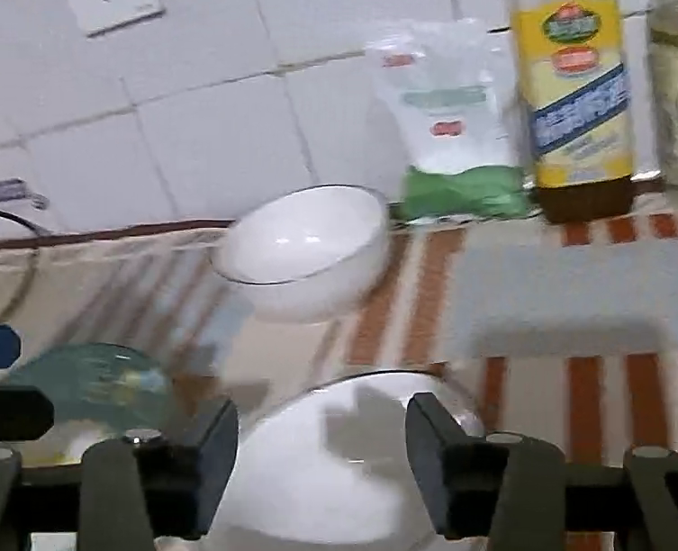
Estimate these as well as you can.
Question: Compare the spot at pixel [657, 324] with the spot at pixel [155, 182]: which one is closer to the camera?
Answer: the spot at pixel [657, 324]

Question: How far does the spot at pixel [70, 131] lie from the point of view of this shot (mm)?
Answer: 616 mm

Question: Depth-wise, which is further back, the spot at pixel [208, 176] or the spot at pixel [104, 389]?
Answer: the spot at pixel [208, 176]

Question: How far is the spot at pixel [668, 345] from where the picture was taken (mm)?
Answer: 350 mm

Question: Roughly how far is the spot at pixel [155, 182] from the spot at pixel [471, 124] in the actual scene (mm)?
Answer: 316 mm

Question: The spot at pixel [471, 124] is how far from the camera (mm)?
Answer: 471 mm

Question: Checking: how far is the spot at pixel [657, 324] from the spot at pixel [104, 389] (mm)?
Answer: 342 mm

